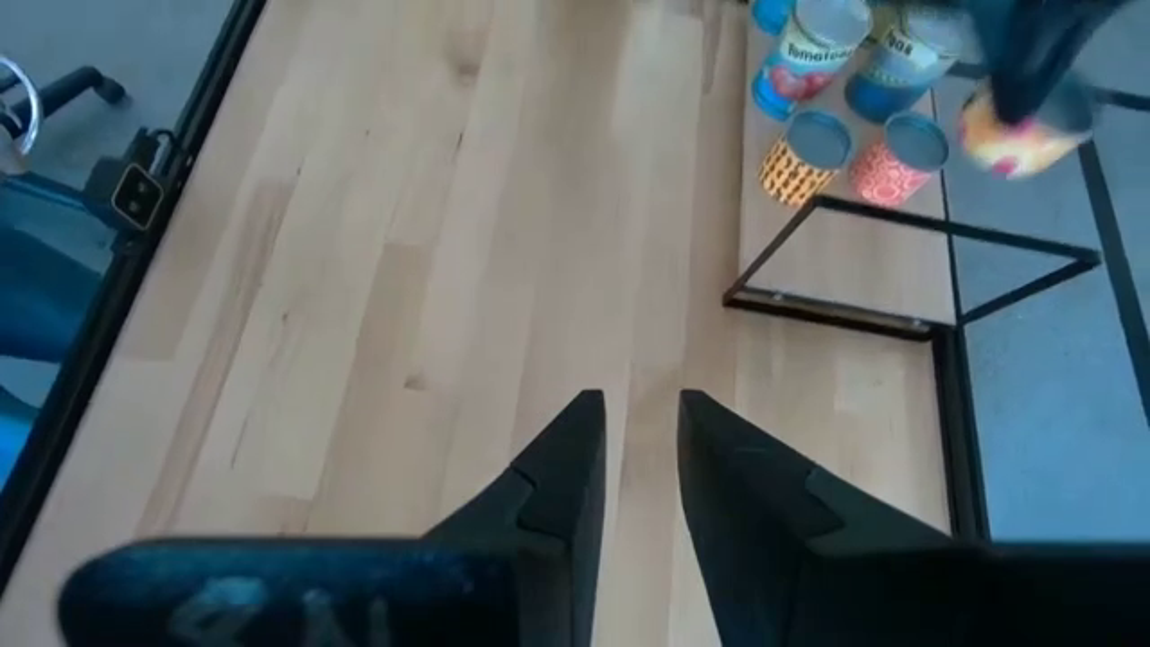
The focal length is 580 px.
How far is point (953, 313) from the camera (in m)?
0.517
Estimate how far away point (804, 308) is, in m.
0.536
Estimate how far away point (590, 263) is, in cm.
54.6
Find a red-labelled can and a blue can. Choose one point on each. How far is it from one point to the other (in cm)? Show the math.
Red-labelled can: at (904, 159), depth ~ 50.1 cm
Blue can: at (917, 51), depth ~ 51.0 cm
Offset in the image plane ~ 10.0 cm
Depth offset = 51.0 - 50.1 = 0.9 cm
Straight-line distance = sqrt(offset in the image plane**2 + depth offset**2) = sqrt(10.0**2 + 0.9**2) = 10.0 cm
